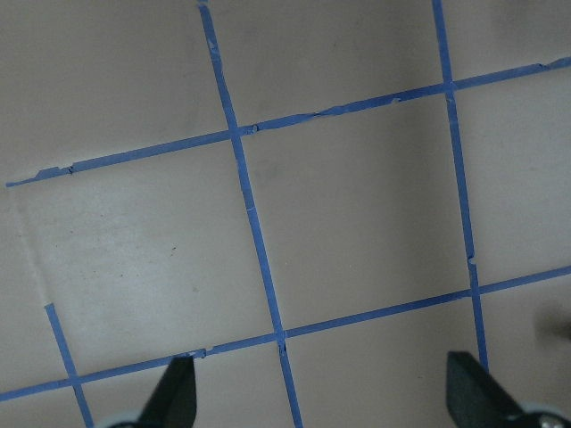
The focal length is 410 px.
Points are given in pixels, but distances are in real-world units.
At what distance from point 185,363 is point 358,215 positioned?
35.7cm

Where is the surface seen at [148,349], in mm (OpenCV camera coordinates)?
(-163, 159, 488)

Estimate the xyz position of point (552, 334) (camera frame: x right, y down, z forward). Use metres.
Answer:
(0.331, 0.151, 0.515)

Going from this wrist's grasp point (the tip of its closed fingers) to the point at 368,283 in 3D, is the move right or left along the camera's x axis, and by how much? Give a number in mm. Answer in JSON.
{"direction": "right", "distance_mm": 84}

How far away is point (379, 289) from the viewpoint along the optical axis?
491 mm

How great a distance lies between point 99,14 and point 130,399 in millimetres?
433

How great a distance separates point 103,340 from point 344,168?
1.123 ft

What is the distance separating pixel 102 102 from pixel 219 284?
235mm

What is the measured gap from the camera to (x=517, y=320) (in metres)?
0.51

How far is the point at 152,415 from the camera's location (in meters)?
0.11

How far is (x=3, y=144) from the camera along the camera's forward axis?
437mm

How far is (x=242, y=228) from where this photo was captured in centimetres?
46.8

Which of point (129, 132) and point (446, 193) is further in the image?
point (446, 193)

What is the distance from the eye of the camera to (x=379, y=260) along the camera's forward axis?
1.590 feet

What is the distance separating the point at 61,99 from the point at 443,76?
1.337 feet

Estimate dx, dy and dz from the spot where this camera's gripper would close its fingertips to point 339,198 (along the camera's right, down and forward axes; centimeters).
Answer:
(4.7, -7.5, 30.8)

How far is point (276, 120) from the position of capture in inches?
17.66

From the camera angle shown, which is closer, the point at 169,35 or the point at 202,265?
the point at 169,35

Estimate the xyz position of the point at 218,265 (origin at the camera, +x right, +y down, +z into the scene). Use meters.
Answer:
(-0.079, 0.059, 0.475)

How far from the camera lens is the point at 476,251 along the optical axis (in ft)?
1.60

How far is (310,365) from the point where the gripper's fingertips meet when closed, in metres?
0.37

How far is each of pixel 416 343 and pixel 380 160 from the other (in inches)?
9.01

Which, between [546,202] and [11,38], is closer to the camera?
[11,38]

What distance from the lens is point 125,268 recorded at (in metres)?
0.47

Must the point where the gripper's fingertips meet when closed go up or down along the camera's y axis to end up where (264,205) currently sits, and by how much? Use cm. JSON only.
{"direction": "up", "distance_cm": 6.7}
